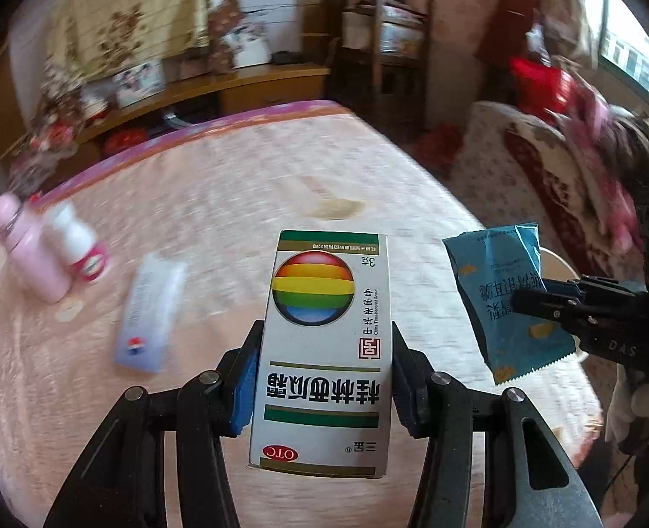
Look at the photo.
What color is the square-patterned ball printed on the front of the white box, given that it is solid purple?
The ball on the box is not solid purple; it has stripes of red, orange, yellow, green and blue.

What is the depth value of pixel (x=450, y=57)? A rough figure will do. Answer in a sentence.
Relative to the camera, pixel (x=450, y=57) sits at a depth of 105 cm.

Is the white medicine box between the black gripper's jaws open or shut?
The end of the box that can be seen is shut.

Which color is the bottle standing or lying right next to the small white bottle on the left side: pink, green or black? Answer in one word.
Pink

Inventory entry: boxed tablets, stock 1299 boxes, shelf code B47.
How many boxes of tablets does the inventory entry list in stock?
The entry lists 1299 boxes in stock.

